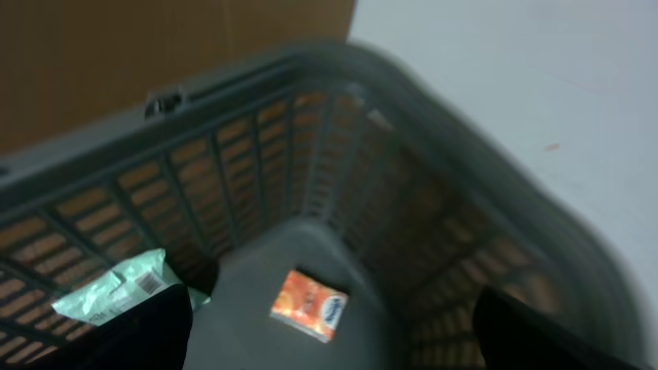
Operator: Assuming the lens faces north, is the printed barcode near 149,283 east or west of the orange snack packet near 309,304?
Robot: West
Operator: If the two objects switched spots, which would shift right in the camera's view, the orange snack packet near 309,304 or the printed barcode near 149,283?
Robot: The printed barcode
